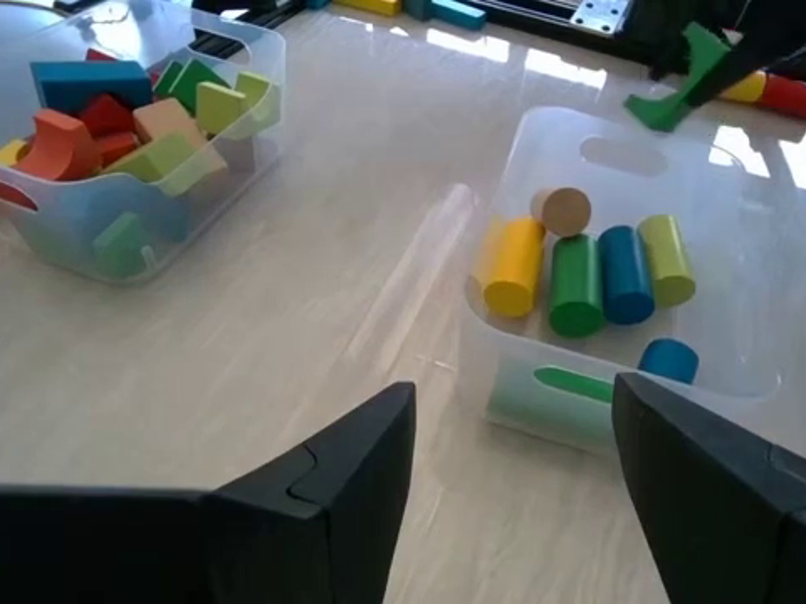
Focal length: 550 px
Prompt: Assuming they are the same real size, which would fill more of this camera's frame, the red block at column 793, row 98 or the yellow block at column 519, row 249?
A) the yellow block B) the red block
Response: A) the yellow block

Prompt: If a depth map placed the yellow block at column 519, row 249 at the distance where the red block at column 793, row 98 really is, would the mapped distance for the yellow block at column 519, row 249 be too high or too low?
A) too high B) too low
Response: A) too high

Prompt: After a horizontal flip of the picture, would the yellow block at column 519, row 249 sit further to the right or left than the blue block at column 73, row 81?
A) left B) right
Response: A) left

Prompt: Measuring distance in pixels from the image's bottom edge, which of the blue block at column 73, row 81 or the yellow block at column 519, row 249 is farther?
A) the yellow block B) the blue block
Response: B) the blue block

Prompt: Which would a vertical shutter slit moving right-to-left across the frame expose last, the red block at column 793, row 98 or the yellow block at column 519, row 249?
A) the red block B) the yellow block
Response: B) the yellow block

